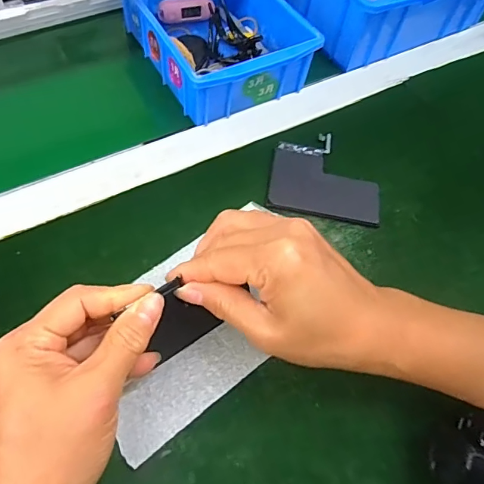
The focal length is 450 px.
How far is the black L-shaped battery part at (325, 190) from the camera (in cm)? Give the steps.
Edge pixels: (267, 186), (378, 186)
Actual size ≈ 9.4 cm
Size in the image = 378 - 267 = 111 px
Depth = focal length · actual size / size in the image = 450 · 9.4 / 111 = 38.1 cm
